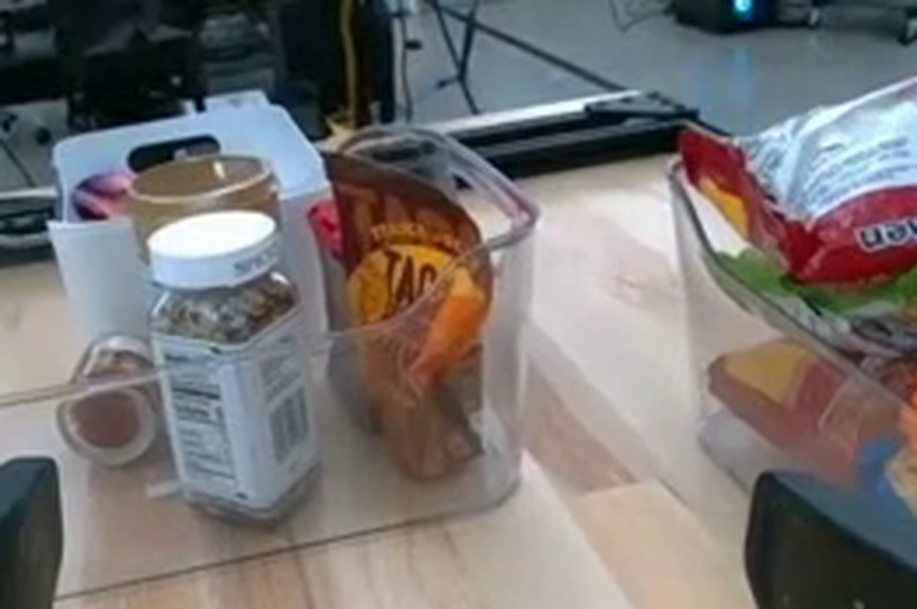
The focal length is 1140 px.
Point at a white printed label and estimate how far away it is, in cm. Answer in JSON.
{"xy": [239, 404], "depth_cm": 38.9}
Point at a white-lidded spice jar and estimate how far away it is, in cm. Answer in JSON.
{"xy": [222, 309], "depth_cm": 38.8}
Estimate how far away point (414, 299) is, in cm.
42.0
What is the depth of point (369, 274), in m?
0.44
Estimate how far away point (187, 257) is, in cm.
38.4
